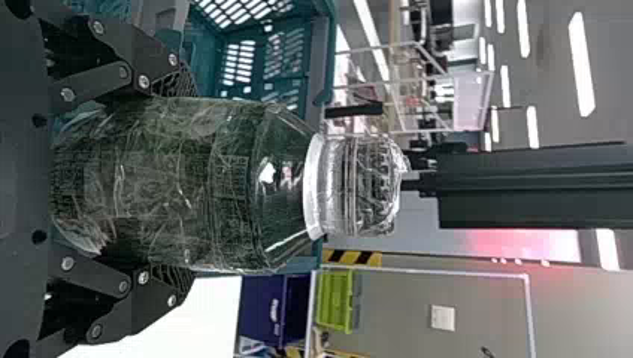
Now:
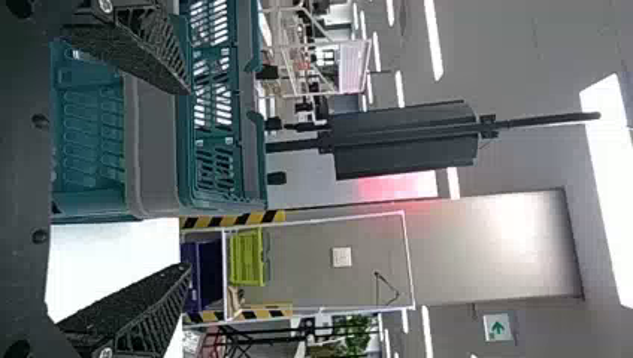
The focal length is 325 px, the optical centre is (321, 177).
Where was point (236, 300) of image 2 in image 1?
[319, 343]
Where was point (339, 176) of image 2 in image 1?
[443, 225]
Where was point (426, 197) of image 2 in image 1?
[564, 262]
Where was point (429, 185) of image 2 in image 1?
[570, 247]
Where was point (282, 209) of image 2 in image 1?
[380, 251]
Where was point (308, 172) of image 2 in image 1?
[410, 214]
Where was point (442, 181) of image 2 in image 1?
[591, 244]
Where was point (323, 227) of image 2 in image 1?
[422, 279]
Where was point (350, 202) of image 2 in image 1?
[458, 254]
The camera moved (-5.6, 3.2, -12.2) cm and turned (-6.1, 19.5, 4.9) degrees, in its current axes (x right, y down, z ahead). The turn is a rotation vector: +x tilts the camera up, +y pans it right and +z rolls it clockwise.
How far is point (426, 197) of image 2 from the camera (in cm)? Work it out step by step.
Same point in image 1: (564, 262)
Lens distortion: small
Without the rotation = (564, 262) rotated by (6.1, -19.5, -4.9) degrees = (423, 202)
Shift in y = 202 − 197 = 5 px, too small to triangulate
Estimated depth ≈ 231.1 cm
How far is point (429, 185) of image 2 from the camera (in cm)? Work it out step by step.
Same point in image 1: (570, 247)
Lens distortion: small
Without the rotation = (570, 247) rotated by (6.1, -19.5, -4.9) degrees = (427, 189)
Shift in y = 189 − 185 = 4 px, too small to triangulate
Estimated depth ≈ 231.9 cm
